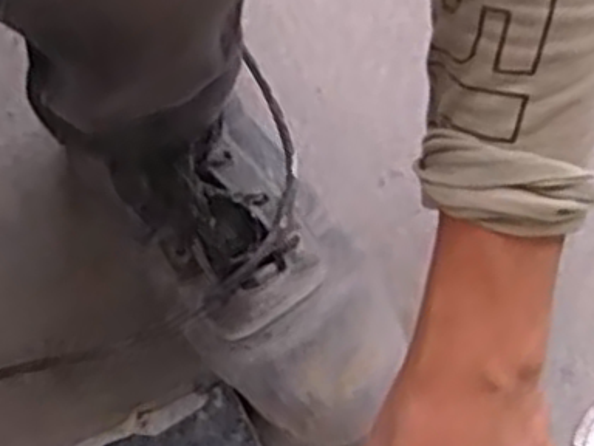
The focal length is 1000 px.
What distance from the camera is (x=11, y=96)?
68.7cm

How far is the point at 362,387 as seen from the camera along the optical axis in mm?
533

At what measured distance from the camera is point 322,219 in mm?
582

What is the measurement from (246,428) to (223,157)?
15.7cm

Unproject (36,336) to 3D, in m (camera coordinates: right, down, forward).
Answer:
(-0.157, 0.071, 0.628)

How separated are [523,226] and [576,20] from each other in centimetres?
7.9

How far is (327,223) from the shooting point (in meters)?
0.583

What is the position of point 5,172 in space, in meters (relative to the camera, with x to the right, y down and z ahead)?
(-0.183, -0.030, 0.673)

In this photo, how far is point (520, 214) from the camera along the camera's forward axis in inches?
14.84

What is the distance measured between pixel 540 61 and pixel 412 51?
345 mm

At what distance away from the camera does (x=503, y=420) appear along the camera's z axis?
1.377 feet

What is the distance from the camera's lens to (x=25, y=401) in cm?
61.3

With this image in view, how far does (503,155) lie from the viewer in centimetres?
37.5

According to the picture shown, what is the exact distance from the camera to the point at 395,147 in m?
0.664

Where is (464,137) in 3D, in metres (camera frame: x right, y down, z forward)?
(0.065, -0.033, 0.382)

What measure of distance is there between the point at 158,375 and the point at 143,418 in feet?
0.092
